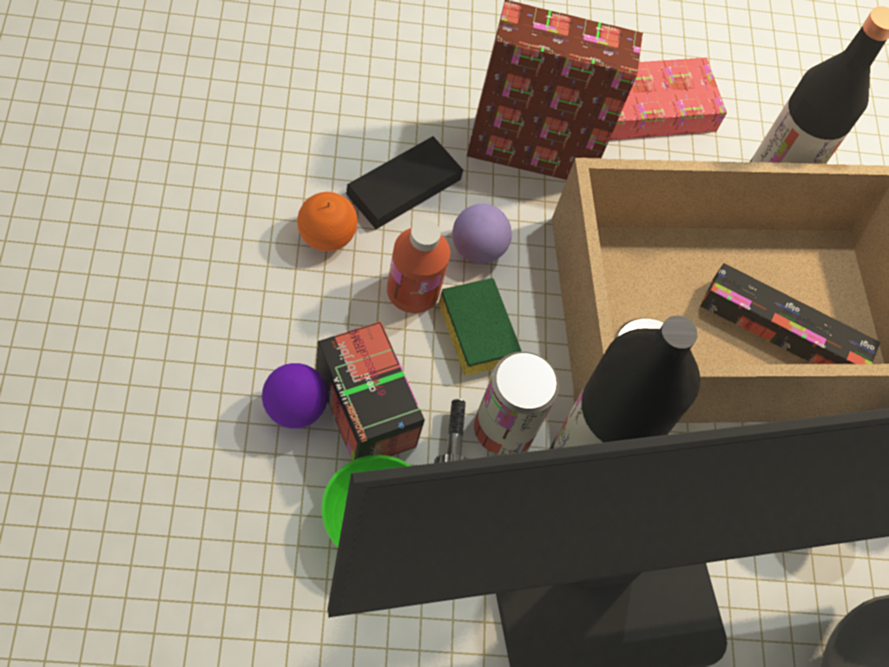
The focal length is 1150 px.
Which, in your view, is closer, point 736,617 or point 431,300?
point 736,617

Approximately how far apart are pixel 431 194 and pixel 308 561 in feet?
1.48

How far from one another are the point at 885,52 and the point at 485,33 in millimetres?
543

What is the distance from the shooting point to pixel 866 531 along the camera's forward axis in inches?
42.49

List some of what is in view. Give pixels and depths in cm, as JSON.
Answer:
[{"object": "sponge", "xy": [477, 325], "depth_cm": 123.3}, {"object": "box", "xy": [404, 182], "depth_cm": 131.4}]

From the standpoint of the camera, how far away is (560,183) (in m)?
1.37

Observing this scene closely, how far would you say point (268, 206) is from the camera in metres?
1.30

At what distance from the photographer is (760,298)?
1280 mm

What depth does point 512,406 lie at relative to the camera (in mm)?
1095

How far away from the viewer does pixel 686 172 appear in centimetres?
125.6

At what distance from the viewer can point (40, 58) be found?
135.2 cm

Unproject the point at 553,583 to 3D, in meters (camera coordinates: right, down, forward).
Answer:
(0.099, 0.227, 1.047)

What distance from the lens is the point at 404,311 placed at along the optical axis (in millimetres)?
1263

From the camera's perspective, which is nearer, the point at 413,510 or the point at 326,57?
the point at 413,510

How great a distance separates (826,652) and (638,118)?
0.65 meters

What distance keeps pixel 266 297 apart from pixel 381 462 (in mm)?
236

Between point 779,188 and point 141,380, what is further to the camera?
point 779,188

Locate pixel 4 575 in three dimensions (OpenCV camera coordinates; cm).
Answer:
(-41.3, 22.7, 107.9)
